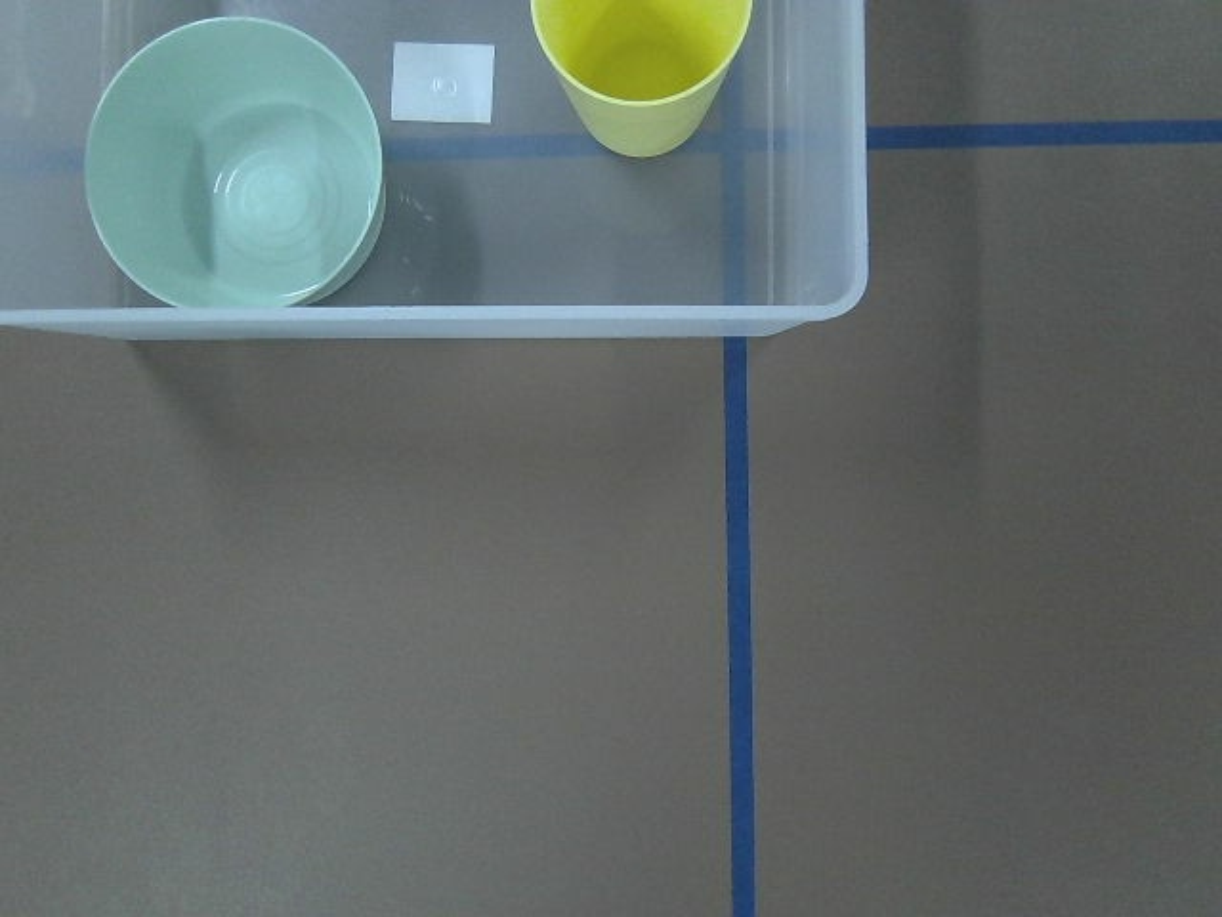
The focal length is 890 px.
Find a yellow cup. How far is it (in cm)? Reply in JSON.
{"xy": [640, 73], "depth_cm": 38.7}
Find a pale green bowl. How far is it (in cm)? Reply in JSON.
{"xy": [235, 161], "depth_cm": 39.1}
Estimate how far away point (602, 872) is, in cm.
38.6
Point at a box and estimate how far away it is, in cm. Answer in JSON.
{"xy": [480, 321], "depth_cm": 30.7}
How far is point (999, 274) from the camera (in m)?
0.382
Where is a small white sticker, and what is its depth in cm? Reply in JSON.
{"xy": [443, 81], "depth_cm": 39.1}
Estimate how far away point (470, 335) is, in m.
0.370
